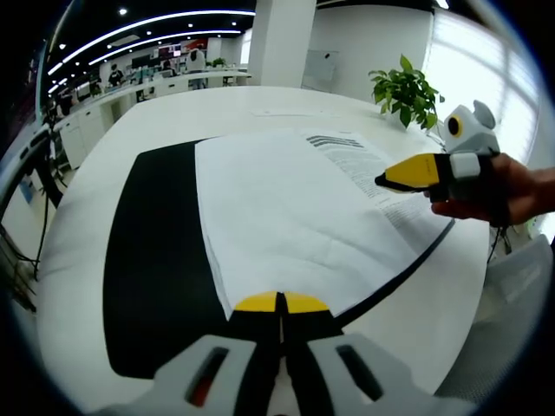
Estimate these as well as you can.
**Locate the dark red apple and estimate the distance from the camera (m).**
Not visible.

**Camera-to-blank page at (287, 209) range?**
0.183 m.

